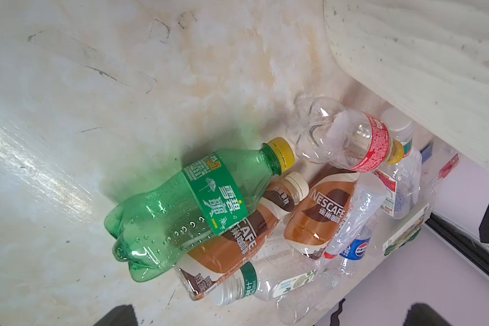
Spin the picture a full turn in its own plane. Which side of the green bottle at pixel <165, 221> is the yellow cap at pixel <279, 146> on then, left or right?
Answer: Right.
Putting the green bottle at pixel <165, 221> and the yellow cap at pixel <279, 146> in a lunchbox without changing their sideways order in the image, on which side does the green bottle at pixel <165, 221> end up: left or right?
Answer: Left.
